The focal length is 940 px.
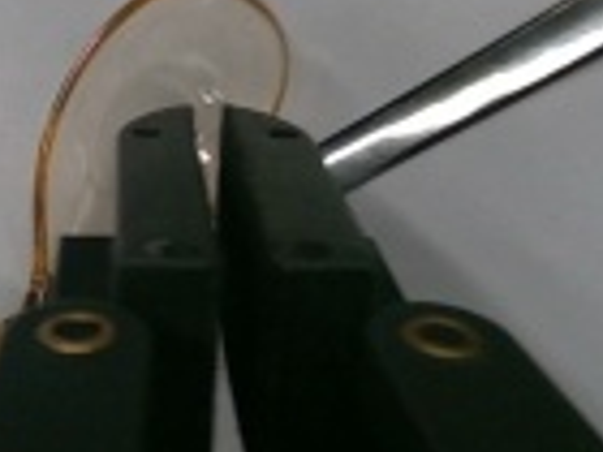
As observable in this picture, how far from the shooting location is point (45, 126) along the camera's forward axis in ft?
0.413

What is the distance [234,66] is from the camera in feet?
0.419

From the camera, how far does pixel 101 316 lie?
0.229 feet

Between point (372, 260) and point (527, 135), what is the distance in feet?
0.208

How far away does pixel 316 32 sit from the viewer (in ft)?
0.442

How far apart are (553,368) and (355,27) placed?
5.1cm

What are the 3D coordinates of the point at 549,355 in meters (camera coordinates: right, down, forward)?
(0.029, 0.015, 0.125)

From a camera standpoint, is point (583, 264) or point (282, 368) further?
point (583, 264)

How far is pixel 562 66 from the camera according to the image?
0.450 ft

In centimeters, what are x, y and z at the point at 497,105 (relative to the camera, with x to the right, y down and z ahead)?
(2.6, -1.7, 13.4)

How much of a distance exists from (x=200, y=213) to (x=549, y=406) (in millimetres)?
32

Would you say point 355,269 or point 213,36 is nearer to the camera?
point 355,269

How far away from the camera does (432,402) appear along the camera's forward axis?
0.066 m

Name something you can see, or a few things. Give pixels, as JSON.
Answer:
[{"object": "clear amber-rimmed plastic spoon", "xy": [183, 58]}]

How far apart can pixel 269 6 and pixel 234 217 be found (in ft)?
0.188

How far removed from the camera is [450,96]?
13.4cm

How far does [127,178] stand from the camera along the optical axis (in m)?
0.087
